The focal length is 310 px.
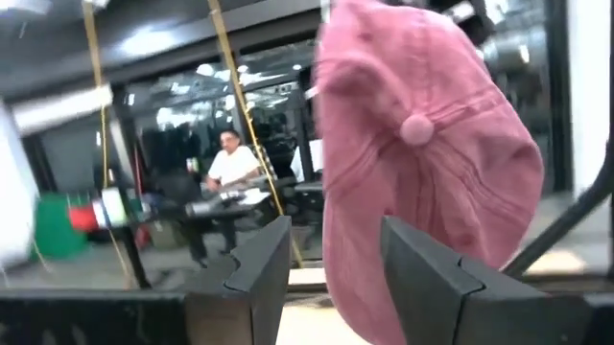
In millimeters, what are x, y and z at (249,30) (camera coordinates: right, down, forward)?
(-658, -1600, 3399)

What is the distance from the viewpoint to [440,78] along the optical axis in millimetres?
150

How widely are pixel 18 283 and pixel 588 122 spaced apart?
20.471 ft

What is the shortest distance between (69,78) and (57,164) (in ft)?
3.560

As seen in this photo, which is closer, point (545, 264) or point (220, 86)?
point (545, 264)

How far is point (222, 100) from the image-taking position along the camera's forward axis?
3493mm

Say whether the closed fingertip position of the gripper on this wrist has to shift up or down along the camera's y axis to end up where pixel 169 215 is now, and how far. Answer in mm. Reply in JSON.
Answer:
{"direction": "down", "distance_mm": 276}

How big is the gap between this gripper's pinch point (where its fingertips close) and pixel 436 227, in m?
0.066

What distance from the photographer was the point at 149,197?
2.623 metres

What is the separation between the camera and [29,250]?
13.085 ft

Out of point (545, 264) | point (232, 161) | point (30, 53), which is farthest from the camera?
point (30, 53)

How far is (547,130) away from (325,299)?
3464 millimetres

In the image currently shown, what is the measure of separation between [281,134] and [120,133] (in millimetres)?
1903

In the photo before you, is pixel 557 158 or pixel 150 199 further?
pixel 557 158

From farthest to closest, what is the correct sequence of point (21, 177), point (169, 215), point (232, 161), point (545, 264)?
point (21, 177) > point (232, 161) > point (169, 215) > point (545, 264)

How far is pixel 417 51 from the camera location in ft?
0.495

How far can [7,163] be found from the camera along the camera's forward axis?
3.717m

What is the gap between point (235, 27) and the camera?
3.326 m

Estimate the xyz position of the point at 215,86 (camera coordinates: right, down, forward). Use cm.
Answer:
(-106.2, -100.0, 348.5)

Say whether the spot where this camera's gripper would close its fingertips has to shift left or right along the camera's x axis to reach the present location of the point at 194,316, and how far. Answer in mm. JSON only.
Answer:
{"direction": "left", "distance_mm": 23}

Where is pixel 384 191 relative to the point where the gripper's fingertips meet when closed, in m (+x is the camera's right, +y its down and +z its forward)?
(0.025, -0.012, 0.038)

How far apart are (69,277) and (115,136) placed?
1.684 m

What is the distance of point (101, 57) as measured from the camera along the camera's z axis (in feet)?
11.113

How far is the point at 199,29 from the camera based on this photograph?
10.795ft

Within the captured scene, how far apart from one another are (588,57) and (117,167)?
16.318 ft

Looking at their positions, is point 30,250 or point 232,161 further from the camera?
point 30,250

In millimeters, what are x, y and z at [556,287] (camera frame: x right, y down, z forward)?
(490, 223, 608)
